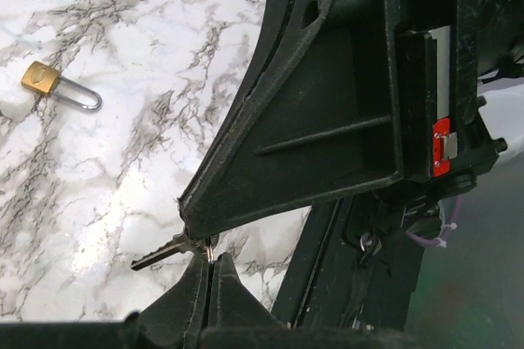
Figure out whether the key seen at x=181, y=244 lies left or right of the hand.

left

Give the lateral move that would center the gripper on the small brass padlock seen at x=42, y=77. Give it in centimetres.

left by 17.7 centimetres

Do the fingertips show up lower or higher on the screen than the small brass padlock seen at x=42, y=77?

lower

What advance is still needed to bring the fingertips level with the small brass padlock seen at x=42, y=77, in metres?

0.249 metres

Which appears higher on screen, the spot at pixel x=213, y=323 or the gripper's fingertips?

the gripper's fingertips

